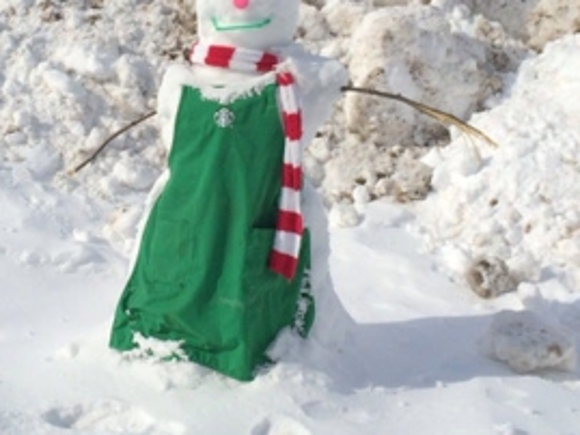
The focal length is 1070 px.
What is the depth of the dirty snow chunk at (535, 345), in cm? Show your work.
Endpoints: (489, 325), (575, 366)
Physical span ≈ 34.7 cm
Span in the image = √((575 - 489)² + (366 - 325)²) = 95 px
Depth = focal length · physical span / span in the image = 1070 · 34.7 / 95 = 390.8 cm
